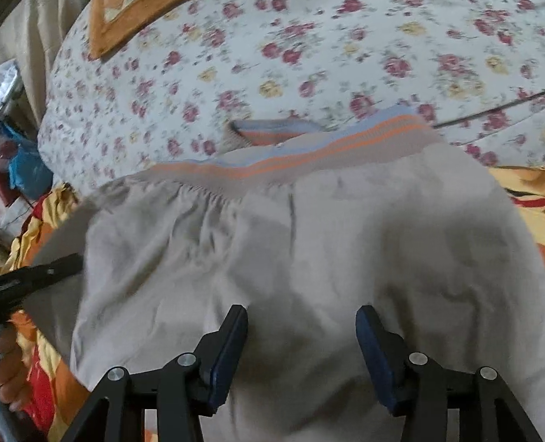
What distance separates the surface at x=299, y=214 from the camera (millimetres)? 175
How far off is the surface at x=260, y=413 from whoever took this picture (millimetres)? 95
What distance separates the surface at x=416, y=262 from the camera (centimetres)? 11.5
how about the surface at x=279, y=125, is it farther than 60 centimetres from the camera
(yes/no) No.
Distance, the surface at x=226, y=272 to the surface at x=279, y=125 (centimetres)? 17.5
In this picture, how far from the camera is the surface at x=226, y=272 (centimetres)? 15.9
